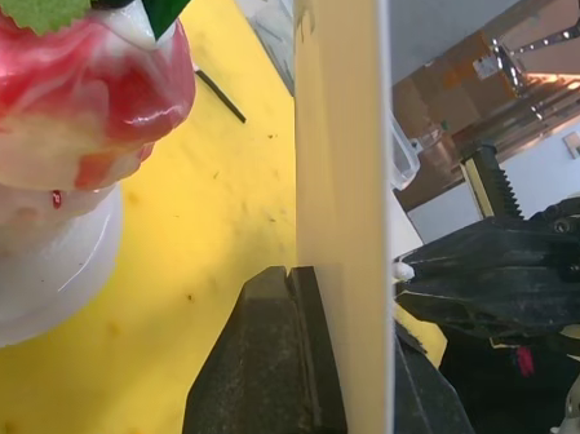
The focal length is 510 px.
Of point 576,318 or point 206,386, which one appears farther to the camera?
point 576,318

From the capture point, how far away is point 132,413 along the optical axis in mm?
147

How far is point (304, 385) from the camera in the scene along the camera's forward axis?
6.0 centimetres

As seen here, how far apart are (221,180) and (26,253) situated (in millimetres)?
153

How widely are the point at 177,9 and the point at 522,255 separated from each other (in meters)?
0.111

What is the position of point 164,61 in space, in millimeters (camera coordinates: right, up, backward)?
(-29, 36, -118)

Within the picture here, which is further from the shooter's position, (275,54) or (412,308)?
(275,54)

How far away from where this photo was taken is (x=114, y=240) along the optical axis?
0.156 meters

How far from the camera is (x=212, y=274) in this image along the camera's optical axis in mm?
221

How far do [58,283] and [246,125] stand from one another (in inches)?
8.91

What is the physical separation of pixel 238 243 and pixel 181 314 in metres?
0.070

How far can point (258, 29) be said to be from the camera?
0.483 m

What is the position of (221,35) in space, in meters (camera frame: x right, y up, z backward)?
(-0.053, 0.139, -0.395)

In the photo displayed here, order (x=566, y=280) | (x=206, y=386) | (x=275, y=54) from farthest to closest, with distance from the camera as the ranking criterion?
1. (x=275, y=54)
2. (x=566, y=280)
3. (x=206, y=386)

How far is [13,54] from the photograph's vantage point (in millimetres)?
82

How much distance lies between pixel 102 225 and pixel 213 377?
0.348 ft

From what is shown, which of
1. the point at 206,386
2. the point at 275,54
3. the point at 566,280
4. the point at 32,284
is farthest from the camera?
the point at 275,54

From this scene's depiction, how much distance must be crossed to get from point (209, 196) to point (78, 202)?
13.2 centimetres

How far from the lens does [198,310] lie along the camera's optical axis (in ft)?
0.657

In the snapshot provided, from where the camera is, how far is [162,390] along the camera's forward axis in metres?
0.161

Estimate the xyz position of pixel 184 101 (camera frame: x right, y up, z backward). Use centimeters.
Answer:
(-2.6, 2.9, -12.6)

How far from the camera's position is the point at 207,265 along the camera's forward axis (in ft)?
0.728
